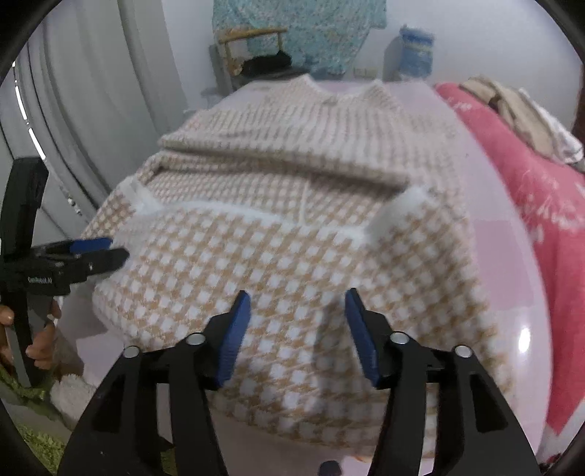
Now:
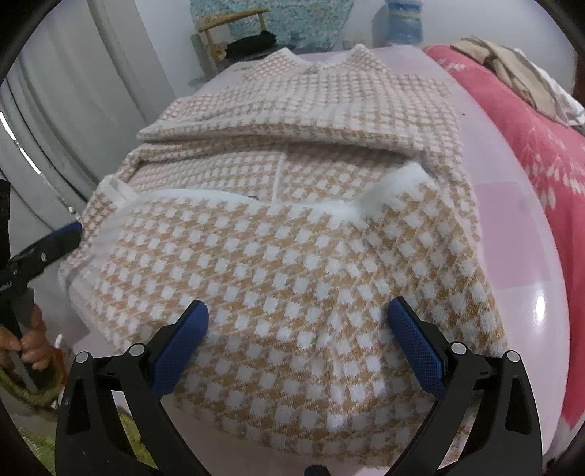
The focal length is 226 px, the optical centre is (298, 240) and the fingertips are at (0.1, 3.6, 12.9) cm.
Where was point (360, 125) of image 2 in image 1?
[378, 163]
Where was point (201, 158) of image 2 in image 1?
[225, 174]
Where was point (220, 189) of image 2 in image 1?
[249, 207]
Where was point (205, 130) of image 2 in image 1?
[233, 149]
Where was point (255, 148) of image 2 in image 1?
[280, 172]
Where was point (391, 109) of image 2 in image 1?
[404, 149]
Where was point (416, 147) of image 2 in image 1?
[424, 187]
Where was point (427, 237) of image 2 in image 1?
[429, 250]
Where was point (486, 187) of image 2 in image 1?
[482, 223]
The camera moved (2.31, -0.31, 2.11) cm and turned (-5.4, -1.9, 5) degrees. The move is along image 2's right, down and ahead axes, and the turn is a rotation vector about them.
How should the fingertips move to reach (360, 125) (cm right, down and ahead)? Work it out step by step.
Match in image 1: (378, 163)
Lens distortion: noticeable, but triangulation still works here
Corrected for the turn = (378, 163) rotated by (5.4, 1.9, -5) degrees = (382, 130)
Disparity in x = 382 - 360 = 22 px
Pixels from centre = 382 - 298 = 84 px
Depth = (focal length * move right - pixels from centre * move ahead) / disparity = (226 * 2.31 - 84 * 2.11) / 22 = (522.06 - 177.24) / 22 = 344.82 / 22 = 15.7 cm
Right of the camera ≈ 4.9 cm
Down from the camera ≈ -9.1 cm
Offset = (right, down, depth) - fingertips = (4.9, -9.1, 15.7) - (0.1, 3.6, 12.9) = (4.8, -12.7, 2.8) cm
If I closed now, would that point be between the fingertips? no
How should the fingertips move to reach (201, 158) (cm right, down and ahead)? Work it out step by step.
Match in image 1: (225, 174)
Lens distortion: too large to triangulate
Depth ≈ 22.0 cm
Right of the camera ≈ -10.7 cm
Down from the camera ≈ -9.0 cm
Offset = (right, down, depth) - fingertips = (-10.7, -9.0, 22.0) - (0.1, 3.6, 12.9) = (-10.8, -12.6, 9.1) cm
If I closed now, would that point be between the fingertips? no
